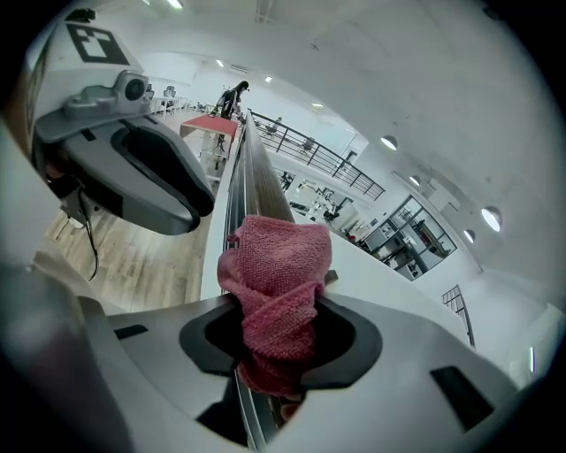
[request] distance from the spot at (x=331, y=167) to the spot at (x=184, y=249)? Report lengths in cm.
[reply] about 603.8 cm
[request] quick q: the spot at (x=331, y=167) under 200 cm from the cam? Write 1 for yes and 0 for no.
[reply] 0
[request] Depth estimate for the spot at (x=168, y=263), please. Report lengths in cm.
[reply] about 94.4 cm
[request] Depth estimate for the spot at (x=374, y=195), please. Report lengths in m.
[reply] about 6.785 m
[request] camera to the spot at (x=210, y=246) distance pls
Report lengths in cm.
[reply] about 115.0 cm
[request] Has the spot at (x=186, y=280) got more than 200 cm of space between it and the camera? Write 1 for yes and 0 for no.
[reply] 0
